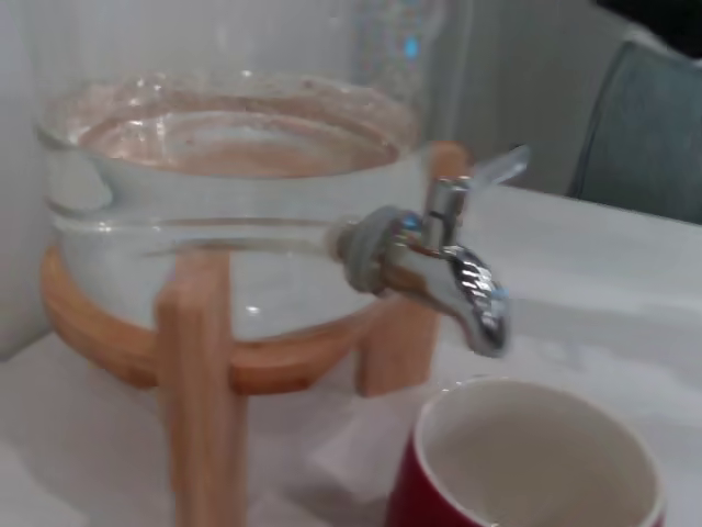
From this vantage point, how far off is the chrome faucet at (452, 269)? 0.213 metres
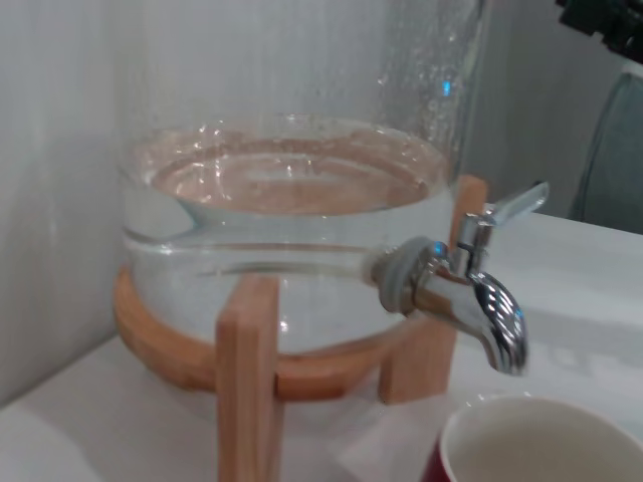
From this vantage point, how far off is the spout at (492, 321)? 0.214 metres
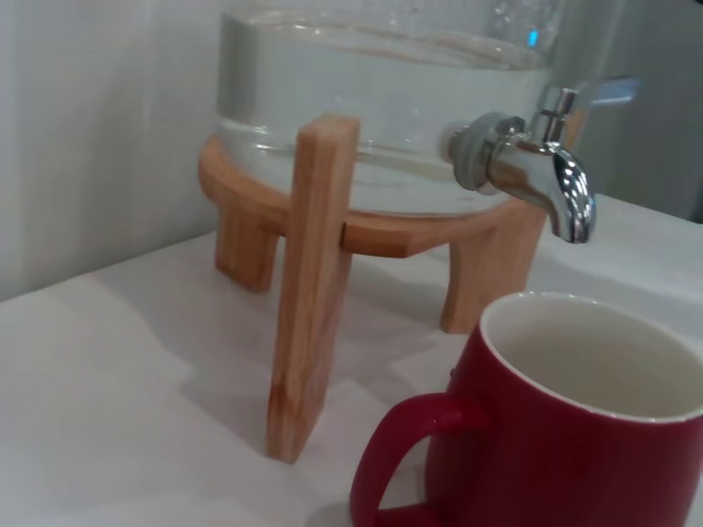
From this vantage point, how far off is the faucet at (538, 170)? 0.244 metres
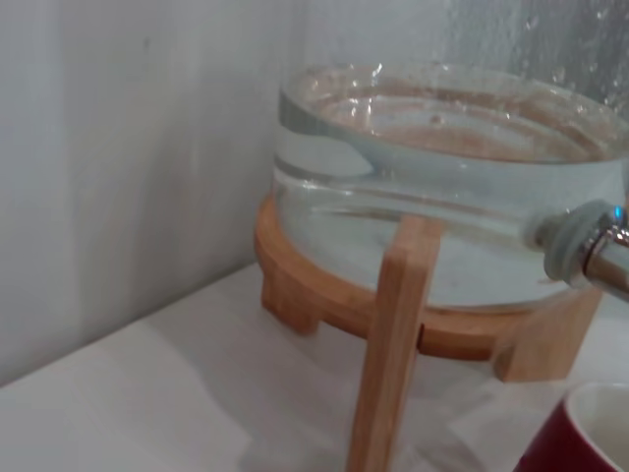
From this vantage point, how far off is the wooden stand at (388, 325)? 0.182 metres
